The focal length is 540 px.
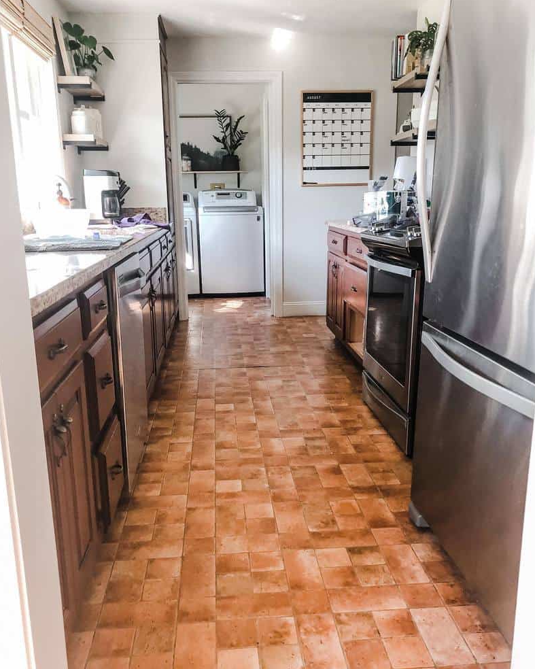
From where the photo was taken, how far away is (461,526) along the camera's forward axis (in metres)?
1.41

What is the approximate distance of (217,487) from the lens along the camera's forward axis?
2009mm

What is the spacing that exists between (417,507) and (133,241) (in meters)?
1.48

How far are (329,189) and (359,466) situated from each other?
10.5 ft

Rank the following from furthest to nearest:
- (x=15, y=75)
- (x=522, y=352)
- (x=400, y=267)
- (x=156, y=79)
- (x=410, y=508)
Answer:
(x=156, y=79) → (x=15, y=75) → (x=400, y=267) → (x=410, y=508) → (x=522, y=352)

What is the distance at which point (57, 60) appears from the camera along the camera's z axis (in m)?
3.43

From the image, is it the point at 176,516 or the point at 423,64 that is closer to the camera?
the point at 176,516

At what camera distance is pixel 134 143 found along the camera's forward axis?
4018mm

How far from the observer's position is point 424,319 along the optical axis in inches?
65.4

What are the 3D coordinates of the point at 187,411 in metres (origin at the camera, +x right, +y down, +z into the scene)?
(-0.41, 0.39, 2.76)

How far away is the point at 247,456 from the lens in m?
2.27

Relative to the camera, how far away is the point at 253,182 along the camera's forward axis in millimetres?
6489

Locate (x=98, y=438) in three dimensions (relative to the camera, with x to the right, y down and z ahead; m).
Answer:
(-0.48, 0.29, 1.52)

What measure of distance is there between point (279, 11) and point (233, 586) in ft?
12.4

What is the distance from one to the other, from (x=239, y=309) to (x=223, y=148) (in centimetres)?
224

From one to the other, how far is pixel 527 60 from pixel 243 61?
12.8ft

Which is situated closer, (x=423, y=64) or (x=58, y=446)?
(x=58, y=446)

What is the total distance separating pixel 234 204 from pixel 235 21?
2114 millimetres

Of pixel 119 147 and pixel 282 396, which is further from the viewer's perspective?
pixel 119 147

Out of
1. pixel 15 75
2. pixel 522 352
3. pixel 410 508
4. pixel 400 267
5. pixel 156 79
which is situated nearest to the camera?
pixel 522 352

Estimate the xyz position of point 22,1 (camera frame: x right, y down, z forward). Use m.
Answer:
(-1.26, -1.71, 2.76)

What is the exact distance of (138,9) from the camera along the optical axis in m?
3.73

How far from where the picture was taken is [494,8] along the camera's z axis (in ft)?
3.85
